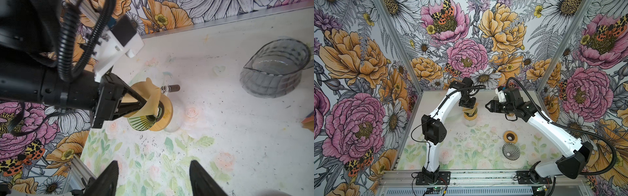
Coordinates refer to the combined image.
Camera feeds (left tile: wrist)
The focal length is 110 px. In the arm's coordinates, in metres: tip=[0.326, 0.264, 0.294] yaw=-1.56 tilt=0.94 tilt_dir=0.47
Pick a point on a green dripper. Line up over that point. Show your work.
Green dripper: at (141, 121)
Spot straight below the gripper: (203, 151)
Gap right in the image ≈ -0.095 m
Gap up in the image ≈ 0.062 m
Image right, in the arm's axes = (cos(yaw), sin(yaw)) = (cos(-1.56), sin(-1.56)) = (0.011, -1.000)
Image up, in the arm's axes = (-sin(yaw), cos(yaw)) = (1.000, 0.011)
Move = gap right × image right + gap up × image up = -0.095 × (0.011, -1.000) + 0.062 × (1.000, 0.011) = (0.061, 0.096) m
New position = tip + move = (0.326, 0.264) + (0.061, 0.096) = (0.387, 0.360) m
Length of the move = √(0.061² + 0.096²) = 0.114 m
Lined up before moving (within 0.02 m)? 0.114 ≥ 0.02, so no
